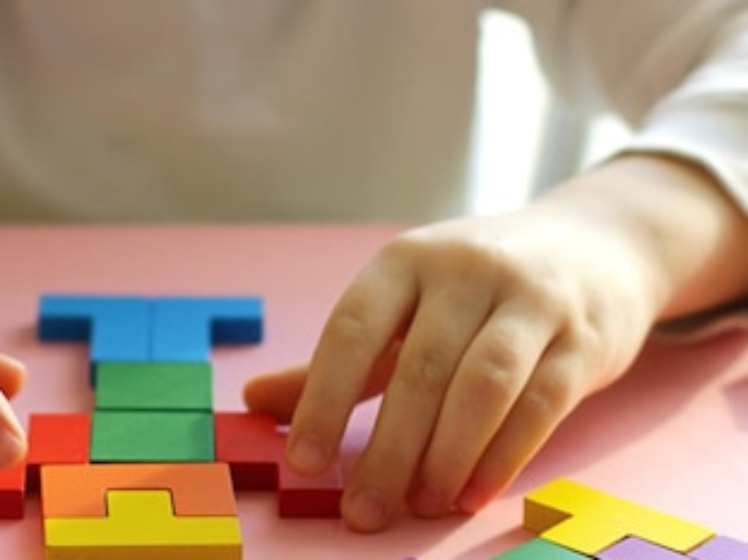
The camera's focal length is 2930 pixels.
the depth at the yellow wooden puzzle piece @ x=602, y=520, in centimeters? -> 89.0 cm, roughly.
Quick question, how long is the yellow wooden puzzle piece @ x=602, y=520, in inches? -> Roughly 2.3 in at its longest.
